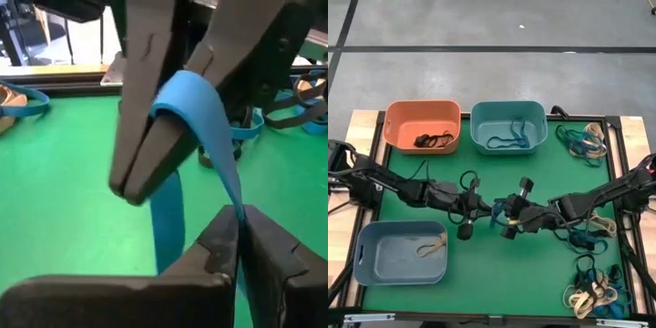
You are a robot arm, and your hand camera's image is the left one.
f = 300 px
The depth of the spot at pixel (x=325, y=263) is six centimetres.
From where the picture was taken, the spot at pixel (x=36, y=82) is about fifty-seven centimetres away.
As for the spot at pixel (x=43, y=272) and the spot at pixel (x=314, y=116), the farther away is the spot at pixel (x=314, y=116).
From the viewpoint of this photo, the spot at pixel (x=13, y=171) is thirty-seven centimetres away.
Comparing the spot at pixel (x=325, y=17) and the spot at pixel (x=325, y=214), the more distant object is the spot at pixel (x=325, y=214).
